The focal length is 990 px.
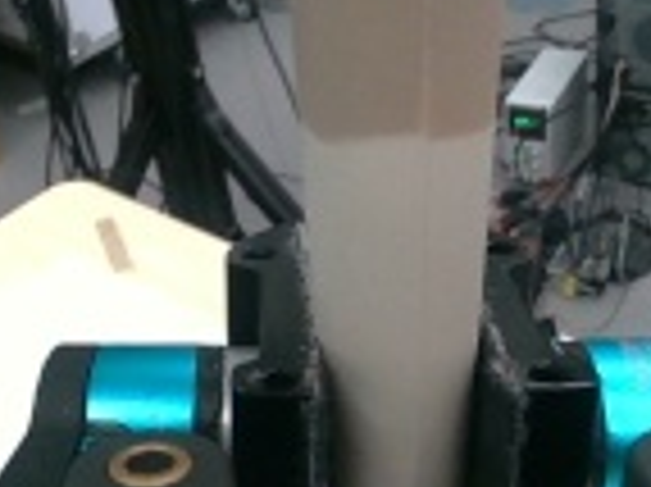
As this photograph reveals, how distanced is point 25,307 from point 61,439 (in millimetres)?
511

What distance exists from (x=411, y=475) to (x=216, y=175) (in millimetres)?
1417

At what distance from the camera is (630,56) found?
5.279 feet

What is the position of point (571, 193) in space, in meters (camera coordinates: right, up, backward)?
(0.425, 0.086, -1.758)

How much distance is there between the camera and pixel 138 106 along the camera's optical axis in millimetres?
1430

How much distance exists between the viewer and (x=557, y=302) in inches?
61.37

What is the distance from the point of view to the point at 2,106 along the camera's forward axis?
7.340 feet

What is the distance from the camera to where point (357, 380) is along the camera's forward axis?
0.279 feet

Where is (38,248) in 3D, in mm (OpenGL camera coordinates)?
(-188, -3, -636)

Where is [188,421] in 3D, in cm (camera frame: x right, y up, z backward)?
(-1.1, -1.5, -8.1)

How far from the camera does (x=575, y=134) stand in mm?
1784

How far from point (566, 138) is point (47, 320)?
1.357 m

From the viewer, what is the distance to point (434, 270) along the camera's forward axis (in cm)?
7.9

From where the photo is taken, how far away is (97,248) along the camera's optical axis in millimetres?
629

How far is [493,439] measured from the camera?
0.275 feet

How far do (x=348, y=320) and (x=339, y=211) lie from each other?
0.034 ft

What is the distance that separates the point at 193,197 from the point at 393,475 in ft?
4.650
